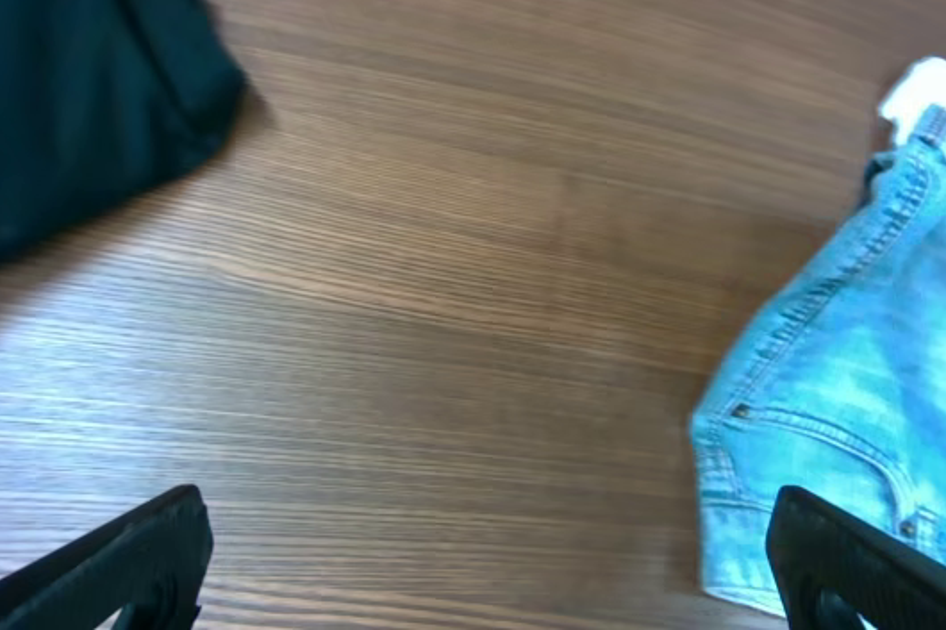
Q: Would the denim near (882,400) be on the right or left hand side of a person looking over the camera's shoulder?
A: Right.
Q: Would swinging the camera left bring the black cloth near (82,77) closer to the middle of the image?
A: Yes.
